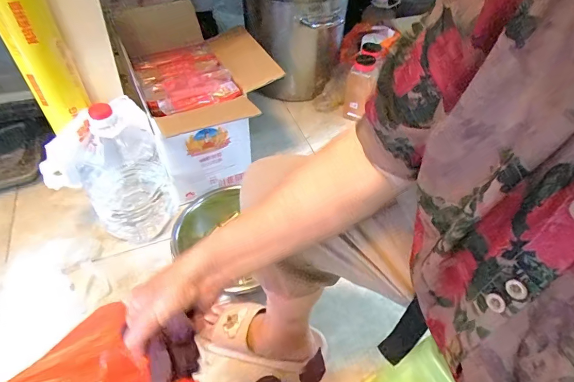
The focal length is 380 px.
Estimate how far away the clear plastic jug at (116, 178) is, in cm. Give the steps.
Edge pixels: (69, 122), (169, 223)
Actual size ~ 31.4 cm
Apparent size = sqrt((169 - 69)**2 + (223 - 122)**2) = 142 px
Distance = focal length * actual size / apparent size = 380 * 31.4 / 142 = 84.0 cm
